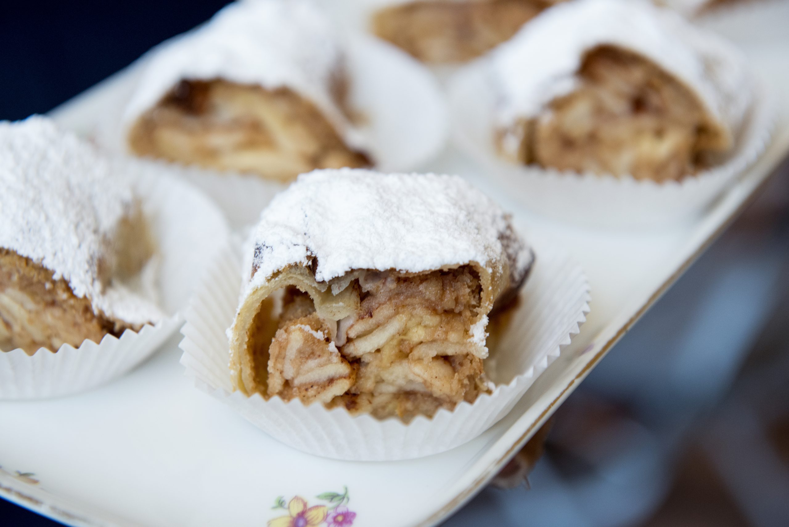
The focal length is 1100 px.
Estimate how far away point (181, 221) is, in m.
0.29
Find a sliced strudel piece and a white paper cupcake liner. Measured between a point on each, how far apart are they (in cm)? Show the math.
Sliced strudel piece: at (375, 292), depth ≈ 22.5 cm
White paper cupcake liner: at (388, 436), depth ≈ 22.1 cm
Gap across the image ≈ 2.9 cm
Depth gap = 22.5 - 22.1 = 0.4 cm
Total distance = √(gap across the image² + depth gap²) = √(2.9² + 0.4²) = 2.9 cm
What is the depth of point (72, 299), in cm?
24.1
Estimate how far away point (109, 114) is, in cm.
33.5
